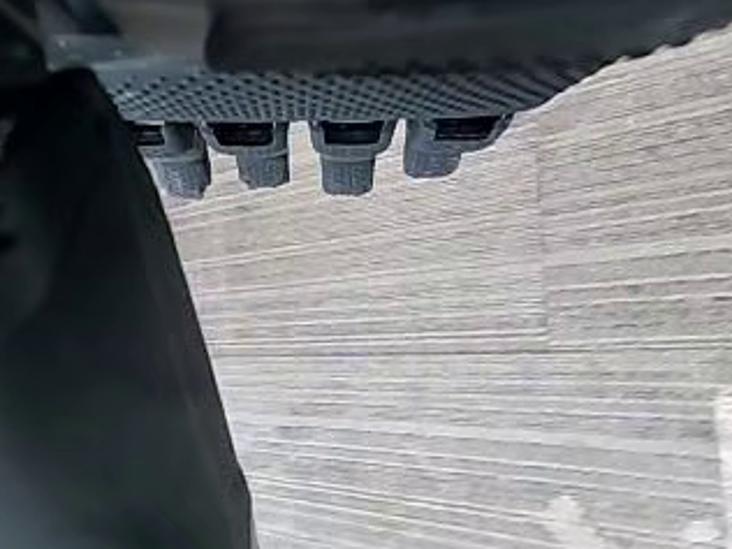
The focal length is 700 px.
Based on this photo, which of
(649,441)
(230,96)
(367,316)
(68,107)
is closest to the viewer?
(68,107)

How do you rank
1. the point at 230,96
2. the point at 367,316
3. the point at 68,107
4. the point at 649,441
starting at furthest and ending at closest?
the point at 367,316 → the point at 649,441 → the point at 230,96 → the point at 68,107

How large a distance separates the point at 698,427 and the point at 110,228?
25.97 inches

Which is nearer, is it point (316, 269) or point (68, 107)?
point (68, 107)

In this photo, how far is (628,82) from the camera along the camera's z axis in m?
0.66

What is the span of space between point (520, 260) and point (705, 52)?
0.23m

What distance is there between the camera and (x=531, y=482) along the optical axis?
0.71 meters

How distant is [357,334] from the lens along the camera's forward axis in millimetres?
833

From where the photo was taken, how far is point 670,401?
2.090 feet

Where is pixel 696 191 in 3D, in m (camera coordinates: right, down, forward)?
(0.278, -0.069, 0.625)

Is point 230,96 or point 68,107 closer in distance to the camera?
point 68,107

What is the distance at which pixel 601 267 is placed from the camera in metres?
0.67

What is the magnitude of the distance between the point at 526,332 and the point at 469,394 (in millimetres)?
95

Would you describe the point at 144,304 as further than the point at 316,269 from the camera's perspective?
No

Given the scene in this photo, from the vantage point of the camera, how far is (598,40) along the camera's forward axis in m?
0.07

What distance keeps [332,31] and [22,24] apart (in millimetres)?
24

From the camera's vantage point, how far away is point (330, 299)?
85.8 centimetres

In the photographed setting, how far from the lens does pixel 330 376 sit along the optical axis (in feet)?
2.82

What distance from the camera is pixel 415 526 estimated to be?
793 mm

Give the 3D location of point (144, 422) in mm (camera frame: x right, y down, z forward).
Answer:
(-19, 13, 59)

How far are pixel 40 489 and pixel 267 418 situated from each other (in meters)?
0.89

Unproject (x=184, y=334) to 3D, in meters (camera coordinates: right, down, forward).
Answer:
(-0.017, 0.006, 0.064)
